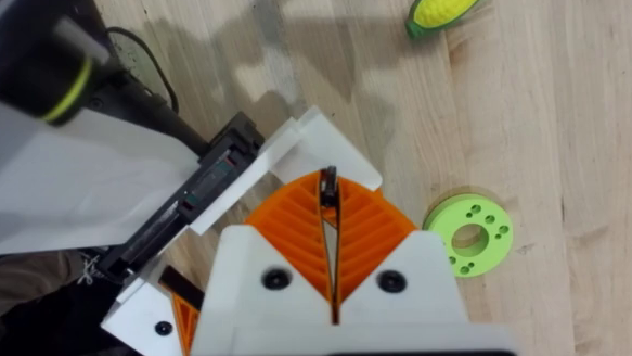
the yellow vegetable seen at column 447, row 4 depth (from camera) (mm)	323
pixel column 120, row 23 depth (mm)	350
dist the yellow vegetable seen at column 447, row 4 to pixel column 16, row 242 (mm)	324
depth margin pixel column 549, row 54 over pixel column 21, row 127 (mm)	259
